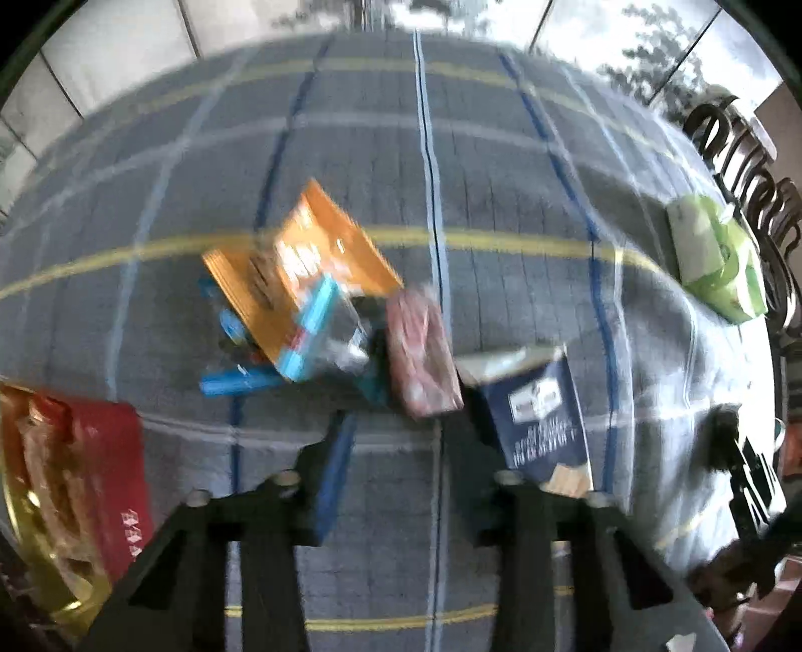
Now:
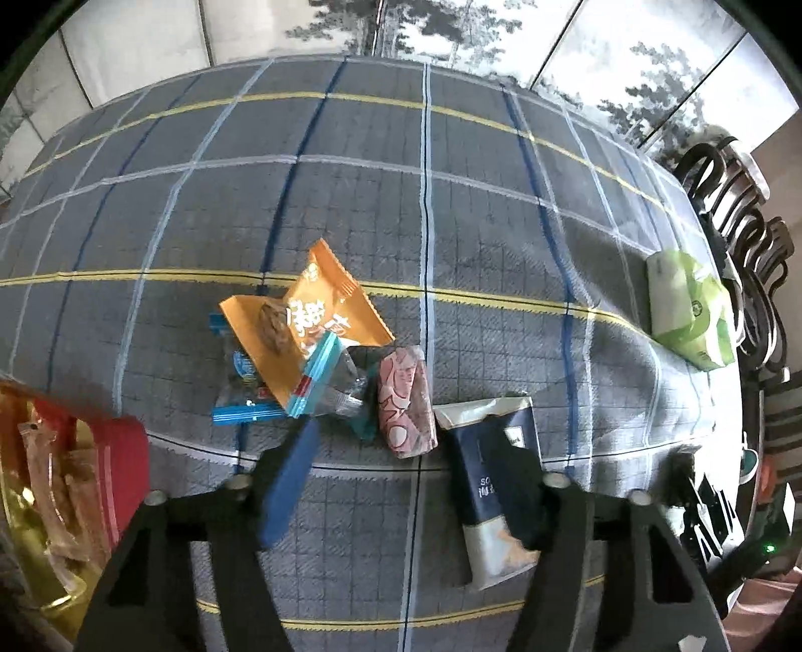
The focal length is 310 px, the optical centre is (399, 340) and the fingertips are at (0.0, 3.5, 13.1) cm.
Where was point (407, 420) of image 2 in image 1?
[424, 374]
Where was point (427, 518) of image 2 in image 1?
[454, 496]
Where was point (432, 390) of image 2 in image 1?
[450, 340]
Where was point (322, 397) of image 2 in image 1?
[321, 351]
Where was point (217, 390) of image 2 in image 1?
[208, 361]
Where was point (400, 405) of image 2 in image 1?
[414, 357]
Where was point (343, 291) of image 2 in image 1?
[341, 236]
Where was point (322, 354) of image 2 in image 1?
[318, 302]
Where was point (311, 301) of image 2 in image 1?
[304, 247]
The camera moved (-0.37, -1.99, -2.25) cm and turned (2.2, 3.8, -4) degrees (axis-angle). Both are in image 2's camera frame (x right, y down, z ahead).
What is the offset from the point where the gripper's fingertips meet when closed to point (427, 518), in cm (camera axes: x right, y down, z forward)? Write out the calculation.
Match in image 1: (454, 496)
Lens distortion: too large to triangulate
Estimated depth ≈ 15.7 cm
Right of the camera ≈ 1.6 cm
Down from the camera ≈ 10.3 cm
From the fingertips = (right, down, depth) - fingertips = (1.6, 10.3, 15.7) - (0.0, 3.5, 13.1) = (1.6, 6.8, 2.6) cm
Is that point where the fingertips would close? no
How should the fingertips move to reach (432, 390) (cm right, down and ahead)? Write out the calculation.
Match in image 1: (450, 340)
Lens distortion: small
Without the rotation = (450, 340) rotated by (-2.2, -3.8, 4) degrees = (429, 355)
Shift in y = 355 - 390 = -35 px
Pixels from centre = 355 - 340 = 15 px
Depth = (focal length × move down - pixels from centre × move ahead) / shift = (310 × (-1.99) - 15 × (-2.25)) / (-35) = (-616.9 - (-33.75)) / (-35) = -583.15 / (-35) = 16.7 cm
Right of the camera = (x - centre x) × depth / focal length = (432 - 399) × 16.7 / 310 = 1.8 cm
Down from the camera = (y - centre y) × depth / focal length = (390 - 340) × 16.7 / 310 = 2.7 cm
From the fingertips = (right, down, depth) - fingertips = (1.8, 2.7, 16.7) - (0.0, 3.5, 13.1) = (1.8, -0.8, 3.6) cm
Is that point where the fingertips would close? no
